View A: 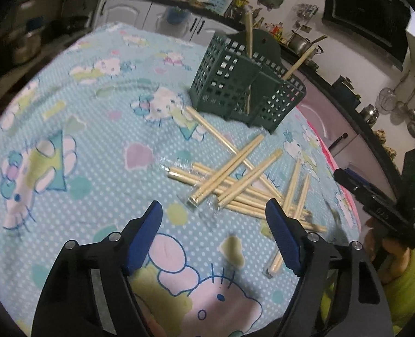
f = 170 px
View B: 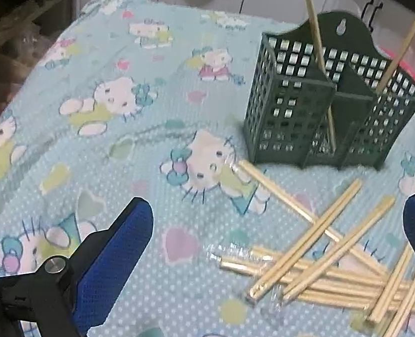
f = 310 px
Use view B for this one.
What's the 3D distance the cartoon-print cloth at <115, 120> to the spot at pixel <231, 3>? 47.8 inches
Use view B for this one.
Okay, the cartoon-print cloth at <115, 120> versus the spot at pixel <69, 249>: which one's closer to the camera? the spot at pixel <69, 249>
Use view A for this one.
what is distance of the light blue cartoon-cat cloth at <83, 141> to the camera 5.3 inches
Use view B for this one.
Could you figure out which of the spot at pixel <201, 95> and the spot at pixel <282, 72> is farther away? the spot at pixel <201, 95>
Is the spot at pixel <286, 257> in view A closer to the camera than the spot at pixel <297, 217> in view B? yes
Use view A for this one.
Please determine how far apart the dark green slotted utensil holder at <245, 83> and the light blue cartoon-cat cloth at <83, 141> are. 8.6 inches
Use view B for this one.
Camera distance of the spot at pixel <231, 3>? 51.2 inches
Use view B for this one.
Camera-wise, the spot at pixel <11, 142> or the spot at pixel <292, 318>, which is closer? the spot at pixel <292, 318>
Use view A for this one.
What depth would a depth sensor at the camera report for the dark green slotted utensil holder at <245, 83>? 8.5 inches
